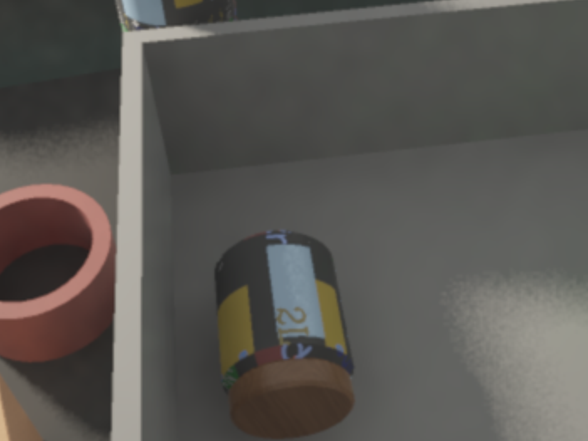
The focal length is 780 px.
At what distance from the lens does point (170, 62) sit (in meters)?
0.47

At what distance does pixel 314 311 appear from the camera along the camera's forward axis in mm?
397

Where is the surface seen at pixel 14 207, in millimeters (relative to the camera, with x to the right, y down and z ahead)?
(-172, -8, 475)

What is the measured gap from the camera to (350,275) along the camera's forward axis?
0.49 m

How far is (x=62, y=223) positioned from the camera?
19.45 inches

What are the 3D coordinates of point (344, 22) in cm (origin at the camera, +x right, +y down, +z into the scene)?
(2.9, -11.8, 45.9)

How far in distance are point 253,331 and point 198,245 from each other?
128 millimetres

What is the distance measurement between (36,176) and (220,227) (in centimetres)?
14.3

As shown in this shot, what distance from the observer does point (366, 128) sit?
532 mm

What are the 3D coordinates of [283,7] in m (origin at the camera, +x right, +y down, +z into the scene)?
(-0.010, -0.187, 0.679)

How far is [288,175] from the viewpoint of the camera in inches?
21.28

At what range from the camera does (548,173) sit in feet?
1.76

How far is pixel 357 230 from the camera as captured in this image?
0.51 m

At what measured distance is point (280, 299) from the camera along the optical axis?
15.62 inches
